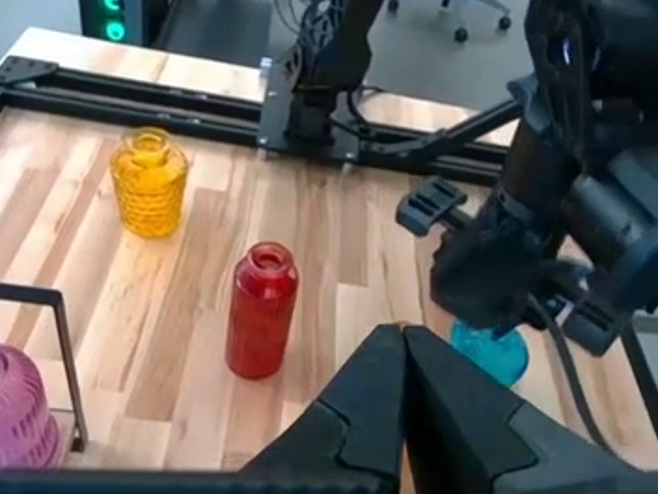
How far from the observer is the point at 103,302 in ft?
1.843

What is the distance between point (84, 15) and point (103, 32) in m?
0.082

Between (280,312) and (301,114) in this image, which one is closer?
(280,312)

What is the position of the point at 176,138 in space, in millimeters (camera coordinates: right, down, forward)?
(-185, -131, 741)

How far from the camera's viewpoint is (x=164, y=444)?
1.573 feet

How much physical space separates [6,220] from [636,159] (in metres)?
0.566

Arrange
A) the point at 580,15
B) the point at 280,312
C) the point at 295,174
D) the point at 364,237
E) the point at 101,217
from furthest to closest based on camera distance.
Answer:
the point at 295,174 → the point at 364,237 → the point at 101,217 → the point at 280,312 → the point at 580,15

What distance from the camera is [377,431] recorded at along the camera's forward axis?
66 millimetres

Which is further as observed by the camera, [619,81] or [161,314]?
[161,314]

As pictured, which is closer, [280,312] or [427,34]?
[280,312]

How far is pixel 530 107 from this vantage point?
35.5 cm

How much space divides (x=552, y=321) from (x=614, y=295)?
10.2 centimetres

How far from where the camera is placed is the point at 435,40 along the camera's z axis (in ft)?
10.148

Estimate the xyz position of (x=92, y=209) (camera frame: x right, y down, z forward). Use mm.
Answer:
(-246, -39, 639)

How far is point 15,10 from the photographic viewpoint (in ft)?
8.202

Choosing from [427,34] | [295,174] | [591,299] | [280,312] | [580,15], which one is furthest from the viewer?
[427,34]

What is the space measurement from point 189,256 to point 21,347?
0.173 m

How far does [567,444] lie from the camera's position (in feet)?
0.207

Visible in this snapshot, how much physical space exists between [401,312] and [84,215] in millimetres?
341

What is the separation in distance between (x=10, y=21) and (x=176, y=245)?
2309mm

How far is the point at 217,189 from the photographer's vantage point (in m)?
0.693

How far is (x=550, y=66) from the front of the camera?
322 millimetres

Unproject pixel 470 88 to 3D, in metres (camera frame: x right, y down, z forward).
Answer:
(0.668, -0.745, 2.813)
